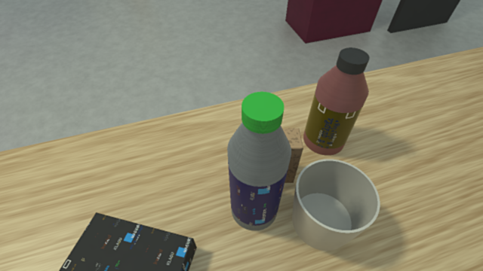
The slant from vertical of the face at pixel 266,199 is 0 deg.
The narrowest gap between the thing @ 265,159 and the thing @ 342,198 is 1 centimetre.
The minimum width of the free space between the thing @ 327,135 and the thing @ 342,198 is 6 centimetres.
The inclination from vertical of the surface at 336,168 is 3 deg.
